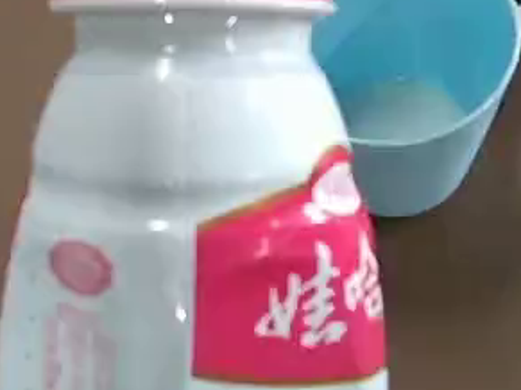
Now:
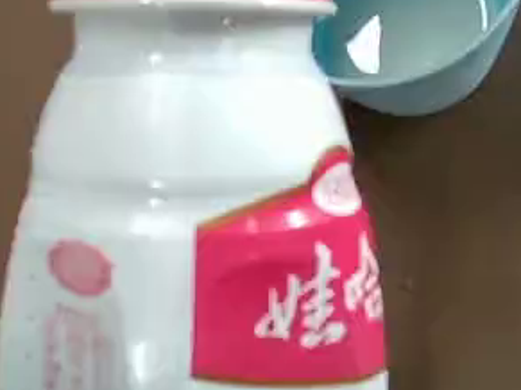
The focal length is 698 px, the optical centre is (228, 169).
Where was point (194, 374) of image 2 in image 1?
moved
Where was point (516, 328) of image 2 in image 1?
out of view
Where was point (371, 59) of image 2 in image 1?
hidden
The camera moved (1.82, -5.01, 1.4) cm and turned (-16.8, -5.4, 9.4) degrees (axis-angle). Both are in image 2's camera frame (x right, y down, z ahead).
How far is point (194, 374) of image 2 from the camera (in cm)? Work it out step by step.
In image 1: it moved, so can't triangulate
Depth ≈ 8.4 cm
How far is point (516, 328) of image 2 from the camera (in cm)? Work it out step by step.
In image 1: out of view, so can't triangulate
Depth ≈ 22.1 cm
